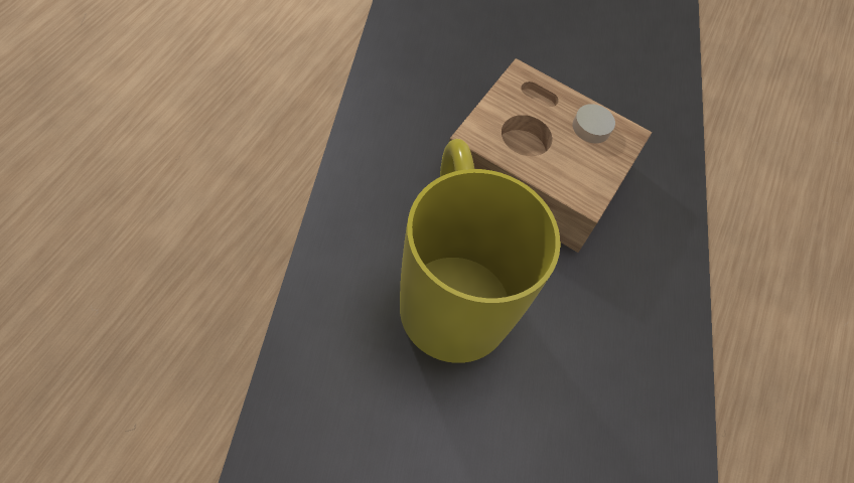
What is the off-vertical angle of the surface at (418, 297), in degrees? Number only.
2
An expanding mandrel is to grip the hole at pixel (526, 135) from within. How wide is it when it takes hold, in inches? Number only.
1.2
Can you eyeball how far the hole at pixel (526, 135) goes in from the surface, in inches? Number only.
0.6
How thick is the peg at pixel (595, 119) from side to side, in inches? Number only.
0.9
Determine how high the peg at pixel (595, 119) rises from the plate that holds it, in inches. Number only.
0.3
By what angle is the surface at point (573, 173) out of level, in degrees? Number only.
0
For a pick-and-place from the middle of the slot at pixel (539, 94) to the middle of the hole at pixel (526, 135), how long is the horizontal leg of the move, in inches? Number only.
1.4
